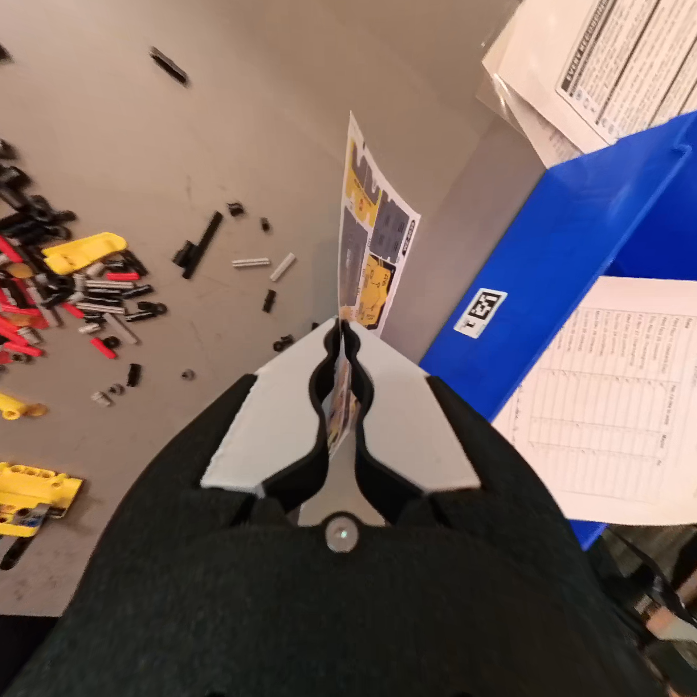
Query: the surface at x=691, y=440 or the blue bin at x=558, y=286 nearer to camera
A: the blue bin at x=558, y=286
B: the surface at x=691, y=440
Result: A
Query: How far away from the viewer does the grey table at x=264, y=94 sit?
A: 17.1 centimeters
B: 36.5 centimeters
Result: A
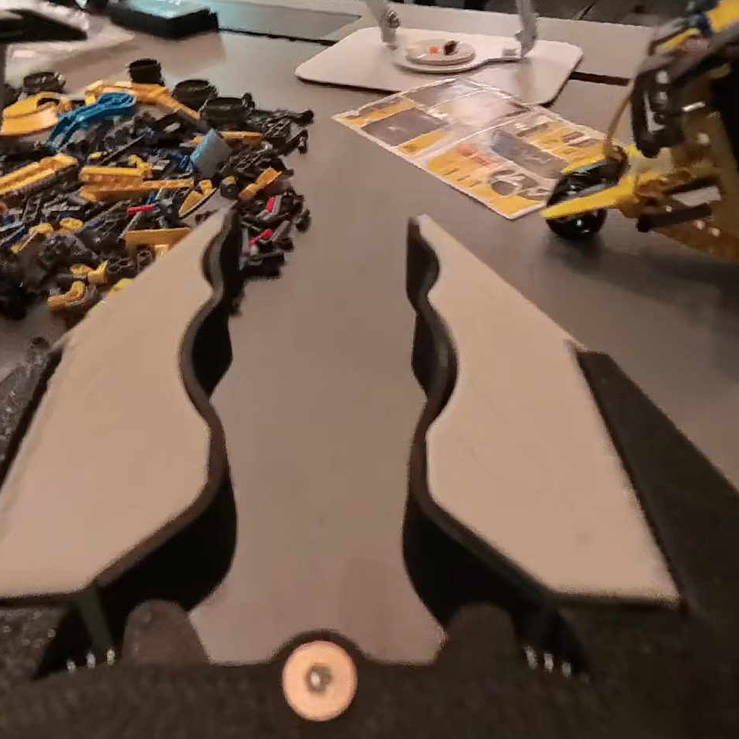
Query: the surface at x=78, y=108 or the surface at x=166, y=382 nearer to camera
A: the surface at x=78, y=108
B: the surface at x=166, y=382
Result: B
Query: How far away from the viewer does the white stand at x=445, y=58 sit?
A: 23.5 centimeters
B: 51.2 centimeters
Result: B
